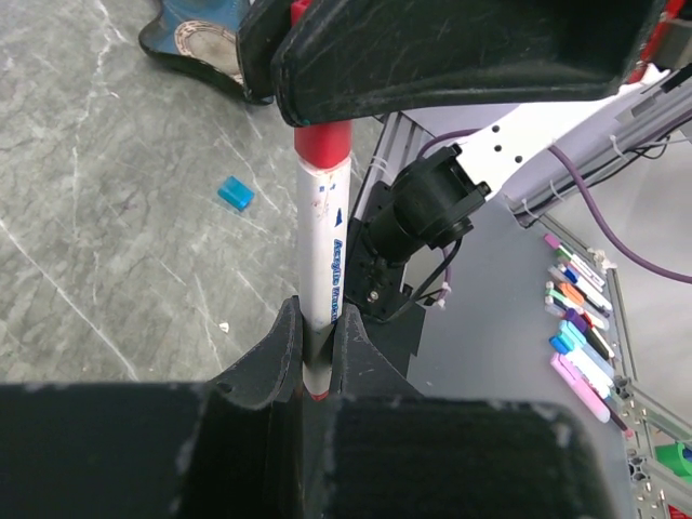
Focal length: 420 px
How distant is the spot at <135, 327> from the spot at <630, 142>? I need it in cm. 67.9 cm
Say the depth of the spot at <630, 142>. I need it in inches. 23.9 in
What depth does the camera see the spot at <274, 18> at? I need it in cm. 7.8 cm
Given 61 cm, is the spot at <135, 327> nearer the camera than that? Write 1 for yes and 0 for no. 1
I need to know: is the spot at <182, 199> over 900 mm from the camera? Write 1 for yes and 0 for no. 0
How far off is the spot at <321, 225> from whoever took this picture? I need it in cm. 10.2 cm
